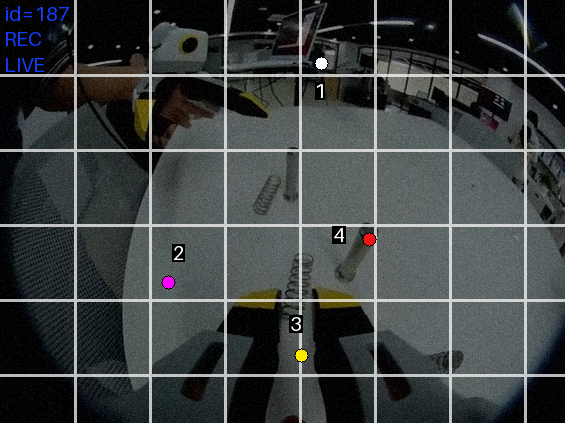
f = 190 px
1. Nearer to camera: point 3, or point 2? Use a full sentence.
Depth-wise, of point 3 and point 2, the nearer is point 3.
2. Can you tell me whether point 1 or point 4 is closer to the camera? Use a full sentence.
Point 1 and point 4 differ in depth, and the closer of them is point 4.
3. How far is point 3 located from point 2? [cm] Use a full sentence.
distance from point 3 to point 2 is roughly 11.7 cm
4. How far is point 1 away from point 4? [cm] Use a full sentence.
The distance of point 1 from point 4 is about 590.7 cm.
